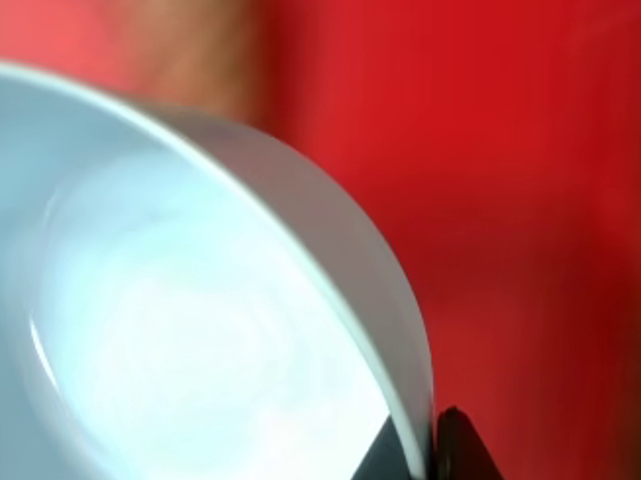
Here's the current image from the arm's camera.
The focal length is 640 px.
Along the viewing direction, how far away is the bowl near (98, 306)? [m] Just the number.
0.160
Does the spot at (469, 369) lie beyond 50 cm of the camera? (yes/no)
no
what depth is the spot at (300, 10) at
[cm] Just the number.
20.0
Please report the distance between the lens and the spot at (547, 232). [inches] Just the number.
7.8
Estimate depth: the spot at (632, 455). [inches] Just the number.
7.9
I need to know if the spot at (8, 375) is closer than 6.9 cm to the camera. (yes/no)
no
